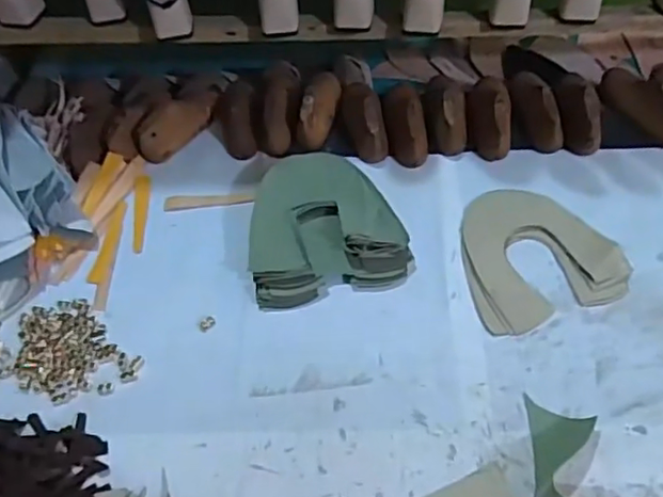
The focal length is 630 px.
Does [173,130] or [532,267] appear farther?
[173,130]

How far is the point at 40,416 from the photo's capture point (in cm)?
63.0

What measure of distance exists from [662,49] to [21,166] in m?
1.031

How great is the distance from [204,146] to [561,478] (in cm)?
57.3

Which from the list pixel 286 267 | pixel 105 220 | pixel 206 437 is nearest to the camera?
pixel 206 437

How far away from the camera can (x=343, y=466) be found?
0.583m

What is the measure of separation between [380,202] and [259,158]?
7.49 inches

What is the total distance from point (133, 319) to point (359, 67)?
54.5cm

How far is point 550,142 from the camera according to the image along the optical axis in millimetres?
775

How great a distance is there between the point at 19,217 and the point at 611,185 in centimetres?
68.2

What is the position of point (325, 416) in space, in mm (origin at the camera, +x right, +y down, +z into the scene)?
(-6, 164, 611)

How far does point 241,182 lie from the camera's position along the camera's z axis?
0.795 meters

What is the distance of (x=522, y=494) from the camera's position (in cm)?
55.0

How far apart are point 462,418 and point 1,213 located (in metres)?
0.537

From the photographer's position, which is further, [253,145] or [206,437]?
[253,145]

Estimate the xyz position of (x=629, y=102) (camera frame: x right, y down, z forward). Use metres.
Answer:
(0.376, -0.184, 0.793)

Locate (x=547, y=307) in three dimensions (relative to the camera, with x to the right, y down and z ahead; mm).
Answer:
(227, 62, 661)

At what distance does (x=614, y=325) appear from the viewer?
0.640 metres

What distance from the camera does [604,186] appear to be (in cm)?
74.0

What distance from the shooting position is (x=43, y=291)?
722 mm

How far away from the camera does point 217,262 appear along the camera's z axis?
2.397 feet

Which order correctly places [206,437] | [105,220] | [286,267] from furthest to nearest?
[105,220], [286,267], [206,437]

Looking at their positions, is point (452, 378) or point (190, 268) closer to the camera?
point (452, 378)
